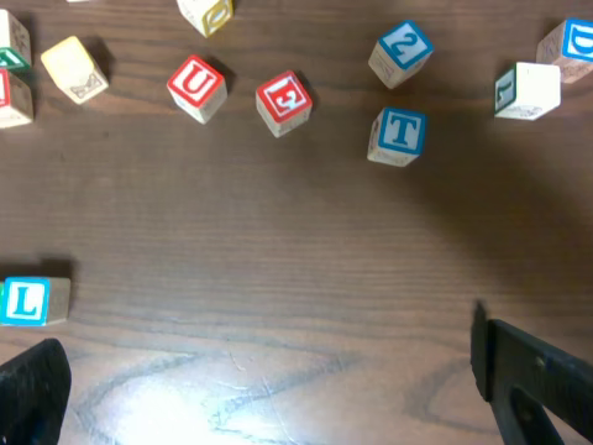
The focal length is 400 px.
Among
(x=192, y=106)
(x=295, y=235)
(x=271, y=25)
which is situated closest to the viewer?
(x=192, y=106)

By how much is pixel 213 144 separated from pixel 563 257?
273 mm

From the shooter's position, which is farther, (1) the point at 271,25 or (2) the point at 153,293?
(1) the point at 271,25

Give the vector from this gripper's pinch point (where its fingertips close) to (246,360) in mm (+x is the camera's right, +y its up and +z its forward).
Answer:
(-27, -63, 186)

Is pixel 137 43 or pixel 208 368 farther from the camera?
pixel 137 43

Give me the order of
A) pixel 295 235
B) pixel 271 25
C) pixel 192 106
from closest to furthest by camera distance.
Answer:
1. pixel 192 106
2. pixel 295 235
3. pixel 271 25

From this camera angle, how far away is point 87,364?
272mm

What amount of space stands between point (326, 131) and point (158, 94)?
133 millimetres

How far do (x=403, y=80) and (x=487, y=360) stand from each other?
0.262 m

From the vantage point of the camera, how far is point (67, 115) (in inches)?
11.55

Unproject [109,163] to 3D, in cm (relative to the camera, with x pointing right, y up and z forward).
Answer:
(-14.2, 4.4, 29.1)

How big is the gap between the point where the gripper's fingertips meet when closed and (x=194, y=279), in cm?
20.2

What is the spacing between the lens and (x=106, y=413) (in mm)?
268

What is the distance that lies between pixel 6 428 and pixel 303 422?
241mm

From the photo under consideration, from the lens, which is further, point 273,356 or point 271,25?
point 271,25

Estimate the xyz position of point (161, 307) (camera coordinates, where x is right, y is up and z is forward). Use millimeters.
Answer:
(-98, -61, 281)

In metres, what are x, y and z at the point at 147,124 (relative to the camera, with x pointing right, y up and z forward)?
(-0.114, 0.075, 0.298)

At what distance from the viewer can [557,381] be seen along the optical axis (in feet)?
0.242

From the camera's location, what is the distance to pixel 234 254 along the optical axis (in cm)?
29.0

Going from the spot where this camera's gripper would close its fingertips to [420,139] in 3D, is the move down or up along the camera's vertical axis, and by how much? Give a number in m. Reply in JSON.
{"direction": "up", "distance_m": 0.091}

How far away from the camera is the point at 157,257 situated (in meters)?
0.286

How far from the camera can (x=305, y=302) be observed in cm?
29.0

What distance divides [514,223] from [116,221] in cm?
29.5

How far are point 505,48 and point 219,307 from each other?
0.299 meters

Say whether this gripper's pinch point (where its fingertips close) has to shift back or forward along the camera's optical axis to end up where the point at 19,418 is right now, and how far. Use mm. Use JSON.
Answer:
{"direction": "back", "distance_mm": 24}

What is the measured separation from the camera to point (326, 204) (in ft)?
0.987

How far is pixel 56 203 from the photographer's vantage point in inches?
11.20
